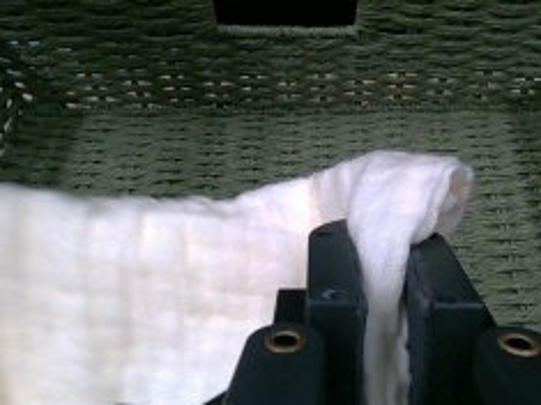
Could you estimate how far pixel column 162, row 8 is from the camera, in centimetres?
29.1 centimetres or so.
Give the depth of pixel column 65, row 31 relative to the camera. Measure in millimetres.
Maybe 308 millimetres.
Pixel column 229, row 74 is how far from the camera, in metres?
That's 0.333 metres.
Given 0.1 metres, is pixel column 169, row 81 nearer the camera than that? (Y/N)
N
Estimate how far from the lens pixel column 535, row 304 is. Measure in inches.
I'd estimate 10.4 inches.
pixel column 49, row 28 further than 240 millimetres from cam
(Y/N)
Y
